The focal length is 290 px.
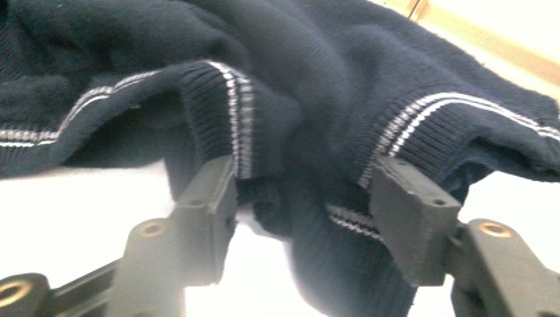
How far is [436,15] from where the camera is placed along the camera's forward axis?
120.8 cm

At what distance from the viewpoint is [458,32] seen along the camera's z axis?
1206mm

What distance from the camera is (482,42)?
1.187 metres

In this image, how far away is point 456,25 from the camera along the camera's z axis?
1.196 metres

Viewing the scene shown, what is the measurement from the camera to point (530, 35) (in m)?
1.101

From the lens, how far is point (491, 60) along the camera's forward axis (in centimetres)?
120.8

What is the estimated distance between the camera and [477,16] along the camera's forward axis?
114.7 centimetres

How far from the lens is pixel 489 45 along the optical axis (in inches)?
46.56
